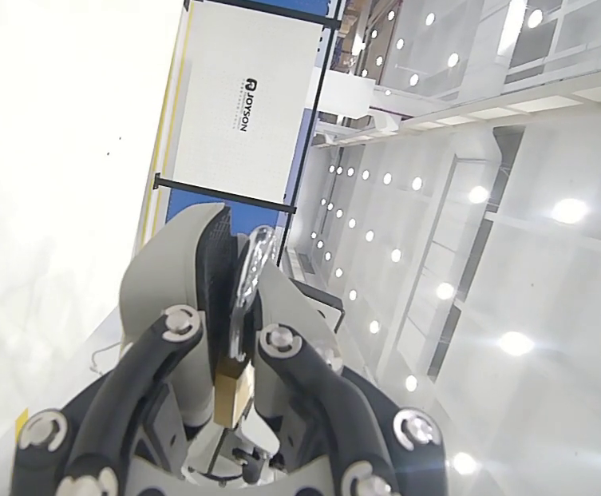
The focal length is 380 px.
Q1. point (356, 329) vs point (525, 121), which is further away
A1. point (356, 329)

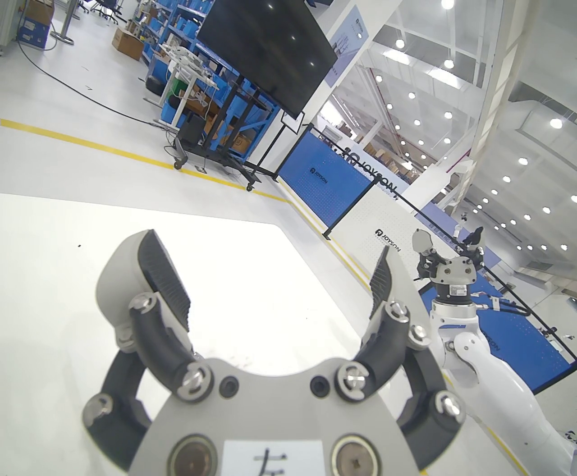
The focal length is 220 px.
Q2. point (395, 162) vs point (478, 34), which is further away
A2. point (395, 162)

